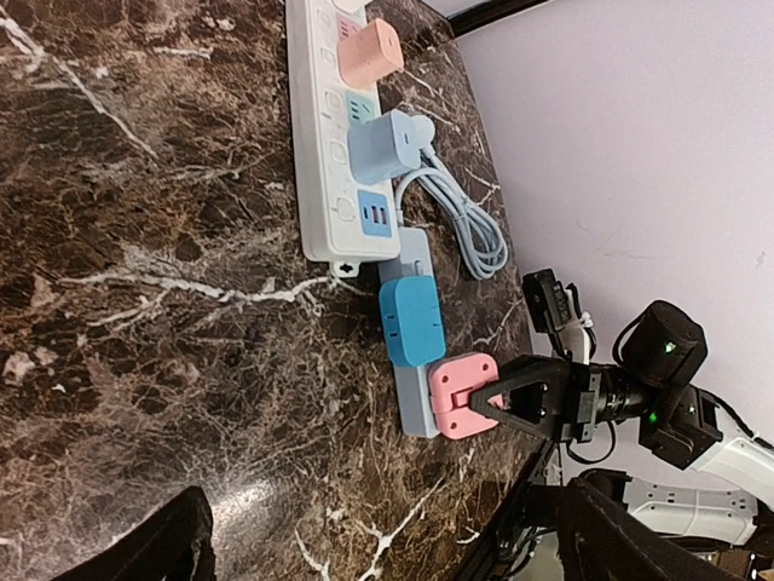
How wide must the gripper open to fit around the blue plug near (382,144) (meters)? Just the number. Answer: 0.05
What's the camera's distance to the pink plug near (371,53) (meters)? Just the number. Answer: 0.27
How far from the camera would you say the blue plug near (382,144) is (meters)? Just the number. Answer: 0.27
